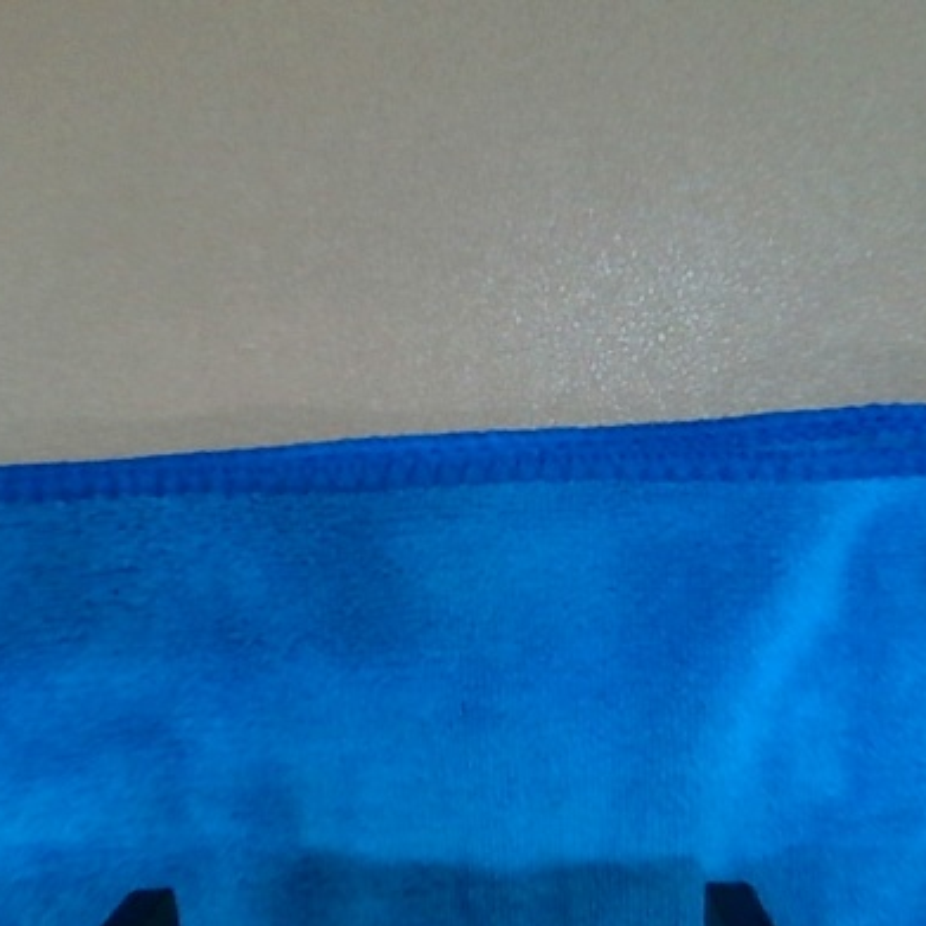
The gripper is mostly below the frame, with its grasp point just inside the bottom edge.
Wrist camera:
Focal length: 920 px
(1) Is the cloth at (498,640) within a radius of 94 mm around the gripper fingertips?
Solution: yep
